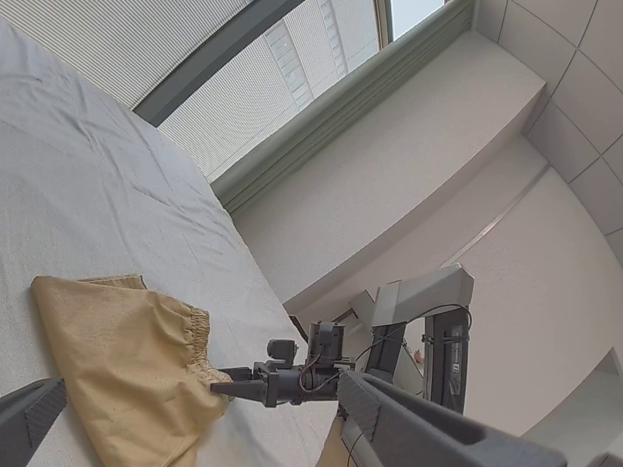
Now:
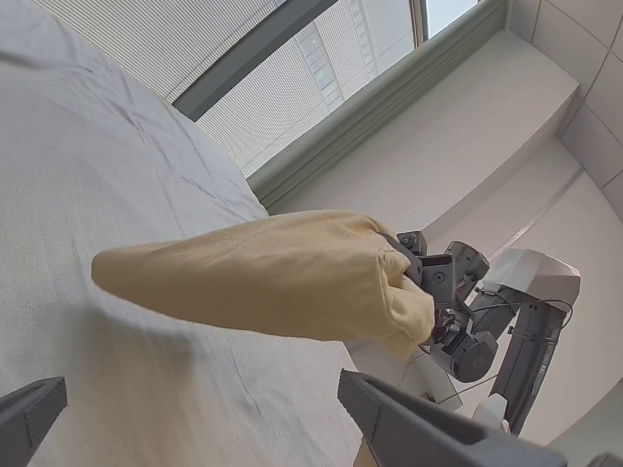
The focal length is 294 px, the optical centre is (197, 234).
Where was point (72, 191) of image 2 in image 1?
[5, 208]
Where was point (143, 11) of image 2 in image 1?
[102, 16]
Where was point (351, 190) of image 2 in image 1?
[317, 192]
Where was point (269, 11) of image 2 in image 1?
[231, 14]
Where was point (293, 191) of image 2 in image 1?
[262, 191]
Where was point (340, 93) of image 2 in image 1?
[303, 96]
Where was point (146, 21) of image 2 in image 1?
[105, 27]
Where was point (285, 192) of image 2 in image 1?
[254, 192]
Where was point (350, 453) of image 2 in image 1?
[309, 459]
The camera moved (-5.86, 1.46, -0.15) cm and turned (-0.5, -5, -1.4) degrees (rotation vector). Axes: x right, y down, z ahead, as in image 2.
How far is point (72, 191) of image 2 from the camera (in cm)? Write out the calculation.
Same point in image 1: (5, 208)
Lens distortion: too large to triangulate
Depth by eye ≈ 37.0 cm
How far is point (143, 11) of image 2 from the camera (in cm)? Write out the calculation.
Same point in image 1: (102, 16)
Lens distortion: too large to triangulate
Depth by eye ≈ 103.2 cm
